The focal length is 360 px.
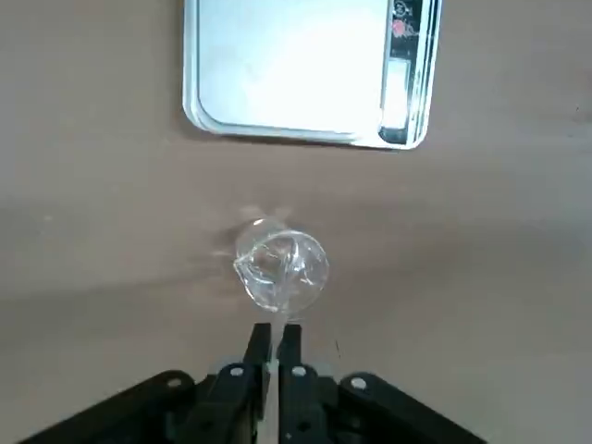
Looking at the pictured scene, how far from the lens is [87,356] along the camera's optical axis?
0.29 meters

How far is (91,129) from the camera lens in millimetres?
259

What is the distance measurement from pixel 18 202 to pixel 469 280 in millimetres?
411

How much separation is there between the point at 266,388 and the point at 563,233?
1.385 feet

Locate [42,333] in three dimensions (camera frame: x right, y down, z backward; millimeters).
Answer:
(-197, 82, -274)

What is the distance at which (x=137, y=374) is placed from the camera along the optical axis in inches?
11.82

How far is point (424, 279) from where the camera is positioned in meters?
0.36

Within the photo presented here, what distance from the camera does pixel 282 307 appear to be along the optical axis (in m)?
0.26

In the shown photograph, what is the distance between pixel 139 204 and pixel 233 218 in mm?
74

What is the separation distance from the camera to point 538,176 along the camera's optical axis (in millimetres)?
384

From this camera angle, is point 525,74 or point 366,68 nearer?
point 366,68

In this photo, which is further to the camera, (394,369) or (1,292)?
(394,369)

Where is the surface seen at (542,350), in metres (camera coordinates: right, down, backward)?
(0.299, 0.150, -0.434)

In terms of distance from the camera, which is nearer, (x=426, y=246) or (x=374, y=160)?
(x=374, y=160)

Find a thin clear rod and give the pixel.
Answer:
(276, 332)

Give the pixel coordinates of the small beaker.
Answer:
[281, 267]

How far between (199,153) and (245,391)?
0.718ft

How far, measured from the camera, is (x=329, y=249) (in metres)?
0.33

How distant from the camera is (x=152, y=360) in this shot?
302 millimetres
